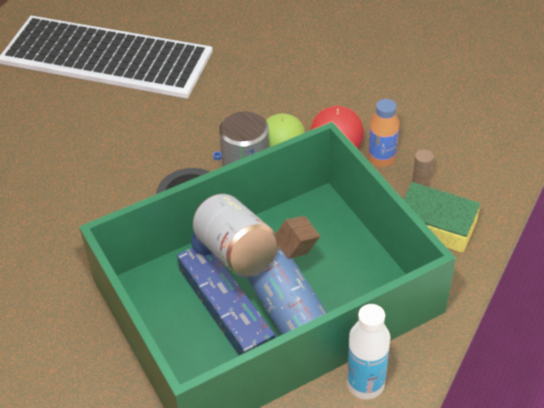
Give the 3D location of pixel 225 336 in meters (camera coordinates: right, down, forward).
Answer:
(-0.063, 0.179, 1.286)

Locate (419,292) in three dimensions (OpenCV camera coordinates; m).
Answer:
(0.192, 0.115, 1.233)

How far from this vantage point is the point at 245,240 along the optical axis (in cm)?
118.7

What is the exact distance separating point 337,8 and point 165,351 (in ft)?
2.637

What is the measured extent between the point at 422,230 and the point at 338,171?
0.214 metres

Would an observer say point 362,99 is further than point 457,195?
Yes

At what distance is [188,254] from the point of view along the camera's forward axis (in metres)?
1.339

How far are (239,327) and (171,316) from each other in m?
0.114

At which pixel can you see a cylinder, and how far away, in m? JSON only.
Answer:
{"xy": [422, 167], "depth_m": 1.427}

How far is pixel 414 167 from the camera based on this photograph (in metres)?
1.442

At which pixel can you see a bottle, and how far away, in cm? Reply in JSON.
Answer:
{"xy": [383, 133], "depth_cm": 144.9}

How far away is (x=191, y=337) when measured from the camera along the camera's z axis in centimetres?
129.0

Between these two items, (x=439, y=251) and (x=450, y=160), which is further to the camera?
(x=450, y=160)

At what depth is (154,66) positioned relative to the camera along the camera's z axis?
1.654m

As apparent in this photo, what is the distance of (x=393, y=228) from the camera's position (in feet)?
4.365

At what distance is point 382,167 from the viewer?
1499mm

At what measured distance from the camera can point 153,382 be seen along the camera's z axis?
122.1cm

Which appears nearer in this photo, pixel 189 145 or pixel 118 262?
pixel 118 262

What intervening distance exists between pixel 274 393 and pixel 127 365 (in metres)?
0.205
